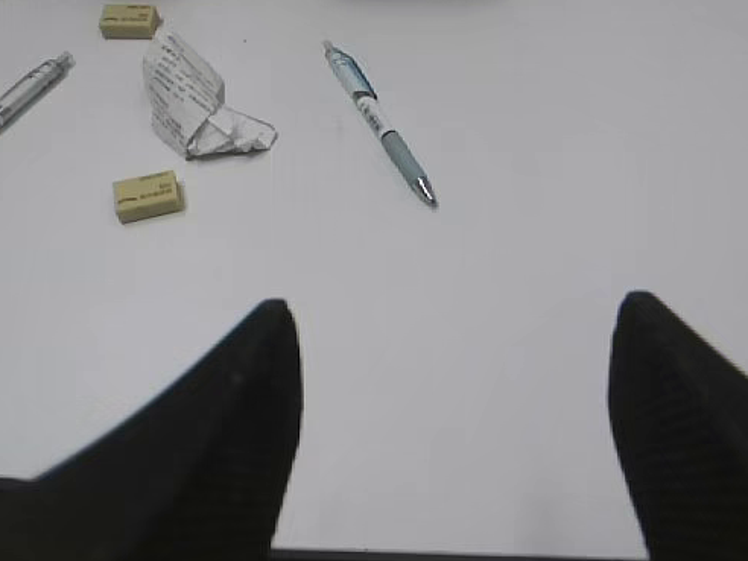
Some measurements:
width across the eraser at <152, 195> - 2.2 cm
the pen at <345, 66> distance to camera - 47.6 cm
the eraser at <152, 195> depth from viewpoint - 39.8 cm
